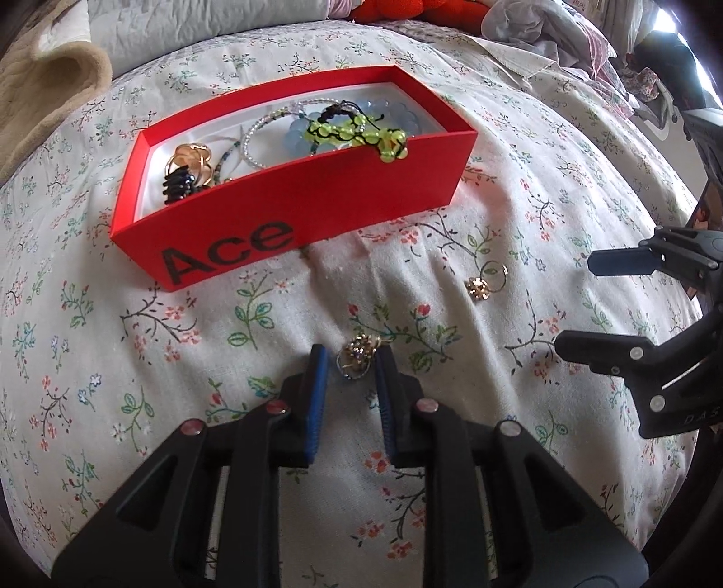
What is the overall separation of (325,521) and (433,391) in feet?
0.245

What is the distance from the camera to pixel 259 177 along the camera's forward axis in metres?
0.096

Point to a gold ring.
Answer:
(486, 280)

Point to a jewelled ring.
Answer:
[357,357]

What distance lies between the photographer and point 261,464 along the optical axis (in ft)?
0.175

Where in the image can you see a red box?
(316,213)

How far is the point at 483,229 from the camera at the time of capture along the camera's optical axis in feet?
0.500

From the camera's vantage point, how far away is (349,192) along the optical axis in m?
0.123

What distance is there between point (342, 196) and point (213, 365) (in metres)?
0.098

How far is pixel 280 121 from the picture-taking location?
0.137 meters

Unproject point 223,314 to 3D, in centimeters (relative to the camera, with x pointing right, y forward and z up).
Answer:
(-6.2, 12.7, -1.4)

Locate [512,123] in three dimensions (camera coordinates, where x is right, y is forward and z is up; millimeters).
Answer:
(186, 239, 184)

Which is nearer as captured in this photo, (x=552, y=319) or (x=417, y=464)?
(x=417, y=464)

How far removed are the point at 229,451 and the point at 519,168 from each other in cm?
24.8

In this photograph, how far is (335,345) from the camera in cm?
12.5

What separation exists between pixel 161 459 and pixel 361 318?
0.336 feet

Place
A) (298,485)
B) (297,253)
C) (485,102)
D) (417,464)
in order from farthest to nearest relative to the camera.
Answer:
(485,102) → (297,253) → (298,485) → (417,464)

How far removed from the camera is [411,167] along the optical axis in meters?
0.120

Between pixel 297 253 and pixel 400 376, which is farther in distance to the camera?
pixel 297 253

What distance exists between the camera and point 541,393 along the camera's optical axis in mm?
103
